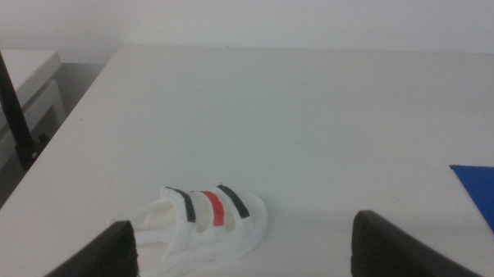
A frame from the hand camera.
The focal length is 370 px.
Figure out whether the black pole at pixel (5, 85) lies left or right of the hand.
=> I'm going with left.
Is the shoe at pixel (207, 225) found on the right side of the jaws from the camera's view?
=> No.
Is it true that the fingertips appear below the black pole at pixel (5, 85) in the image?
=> Yes.
